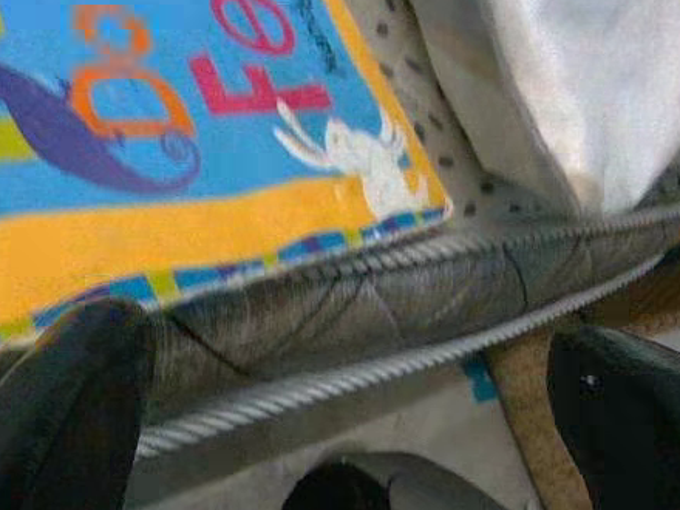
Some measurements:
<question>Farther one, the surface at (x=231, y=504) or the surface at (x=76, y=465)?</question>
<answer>My answer is the surface at (x=231, y=504).</answer>
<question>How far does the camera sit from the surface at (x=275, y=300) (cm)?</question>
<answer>17.2 cm or so.</answer>
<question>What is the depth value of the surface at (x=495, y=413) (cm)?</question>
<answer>Looks like 91.3 cm.</answer>
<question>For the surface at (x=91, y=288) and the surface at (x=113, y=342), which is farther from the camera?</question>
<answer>Farther: the surface at (x=91, y=288)</answer>
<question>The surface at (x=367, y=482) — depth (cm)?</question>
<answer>The surface at (x=367, y=482) sits about 35.0 cm away.</answer>
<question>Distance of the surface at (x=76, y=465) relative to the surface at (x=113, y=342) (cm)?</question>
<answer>About 1.8 cm.</answer>
